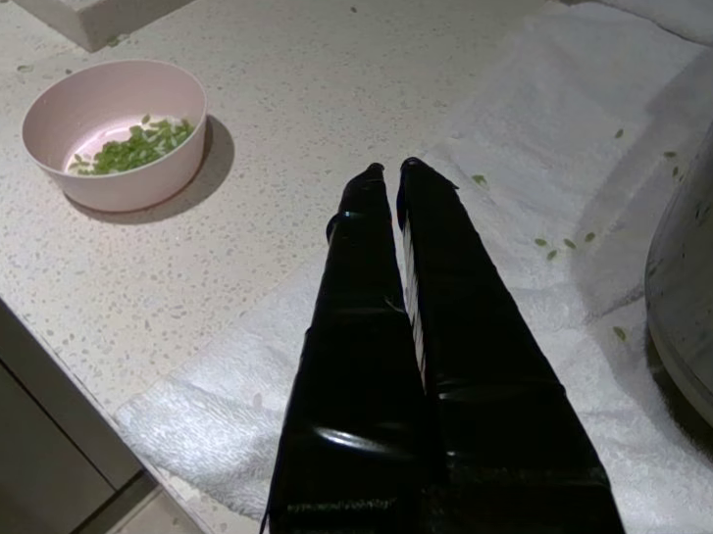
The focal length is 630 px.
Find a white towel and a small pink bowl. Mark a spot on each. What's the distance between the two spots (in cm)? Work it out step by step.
White towel: pixel (579, 131), depth ≈ 45.3 cm
Small pink bowl: pixel (86, 112), depth ≈ 45.4 cm
Difference in the image plane ≈ 35.6 cm
Depth difference = 45.4 − 45.3 = 0.1 cm
Total distance = √(difference in the image plane² + depth difference²) = √(35.6² + 0.1²) = 35.6 cm
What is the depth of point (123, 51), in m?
0.54
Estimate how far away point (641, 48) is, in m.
0.51
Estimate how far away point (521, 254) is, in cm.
38.2
